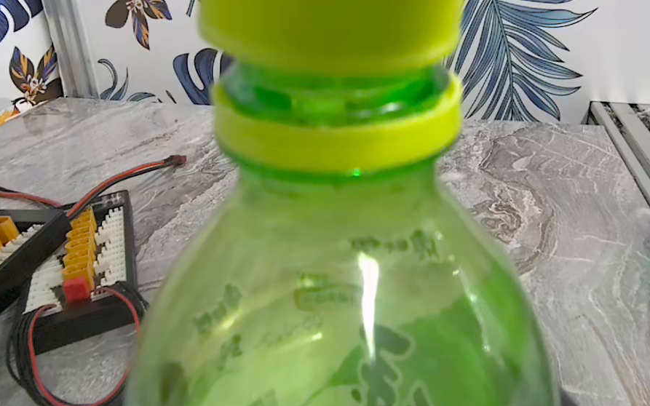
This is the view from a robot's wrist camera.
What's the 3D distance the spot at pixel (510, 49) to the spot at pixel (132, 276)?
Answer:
0.475 metres
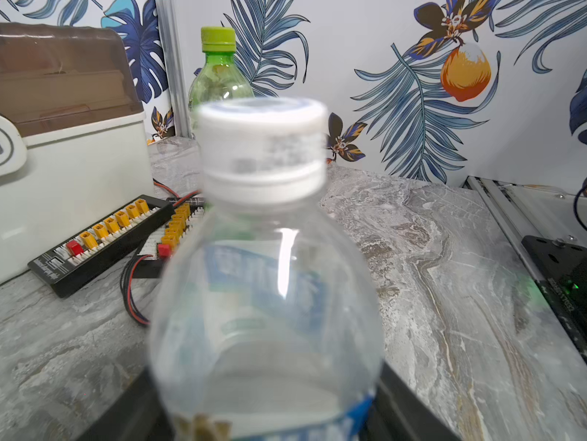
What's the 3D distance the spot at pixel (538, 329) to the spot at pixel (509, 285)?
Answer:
0.053 metres
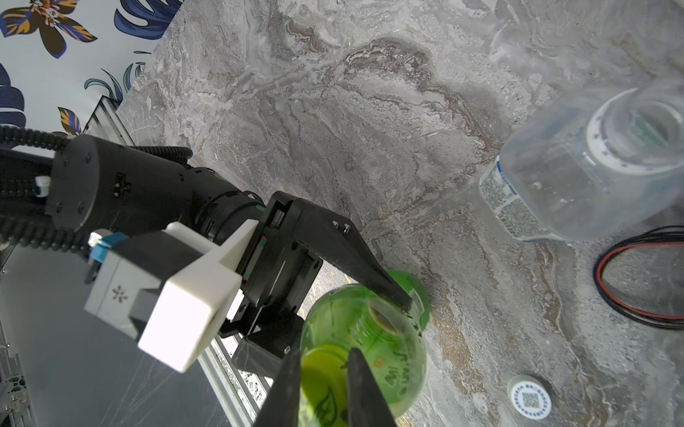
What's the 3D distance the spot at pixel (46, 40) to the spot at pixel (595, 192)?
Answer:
0.747 metres
